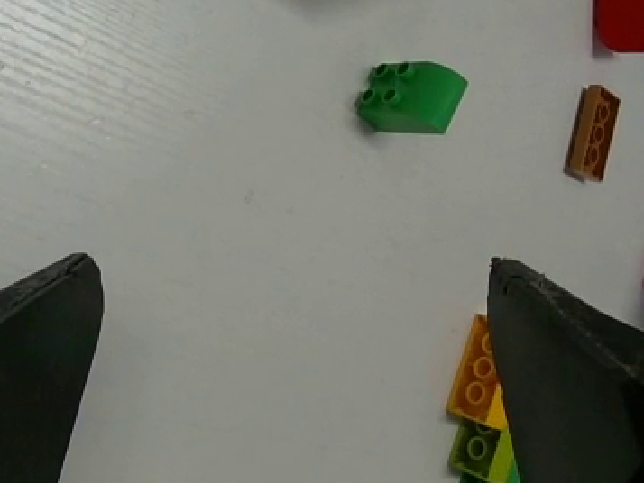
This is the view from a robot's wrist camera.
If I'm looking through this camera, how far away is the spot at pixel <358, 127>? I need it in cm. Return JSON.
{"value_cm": 37.2}
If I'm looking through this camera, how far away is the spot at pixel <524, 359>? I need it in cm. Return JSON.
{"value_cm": 12.3}
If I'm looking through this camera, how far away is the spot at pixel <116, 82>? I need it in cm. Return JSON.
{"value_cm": 28.5}
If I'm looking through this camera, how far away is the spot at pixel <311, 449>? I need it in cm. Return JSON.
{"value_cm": 38.5}
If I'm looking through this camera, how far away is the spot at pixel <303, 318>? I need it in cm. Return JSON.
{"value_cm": 36.8}
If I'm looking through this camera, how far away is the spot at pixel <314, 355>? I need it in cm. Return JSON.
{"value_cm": 37.7}
